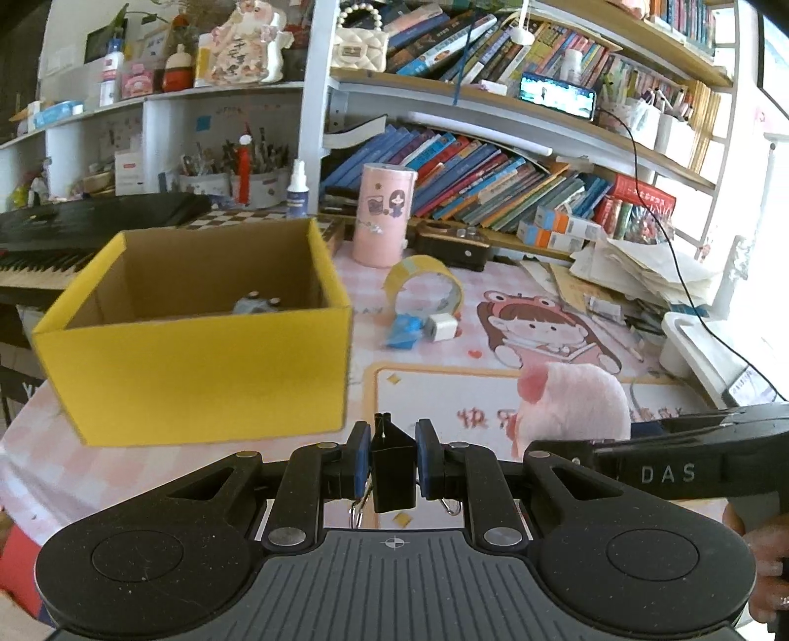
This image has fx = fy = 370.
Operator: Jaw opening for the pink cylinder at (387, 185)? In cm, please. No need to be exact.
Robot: 8
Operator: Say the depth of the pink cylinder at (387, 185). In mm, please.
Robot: 514
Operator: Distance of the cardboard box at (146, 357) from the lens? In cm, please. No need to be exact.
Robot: 20
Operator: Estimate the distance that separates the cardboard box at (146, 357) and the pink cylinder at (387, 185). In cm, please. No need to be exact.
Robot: 42
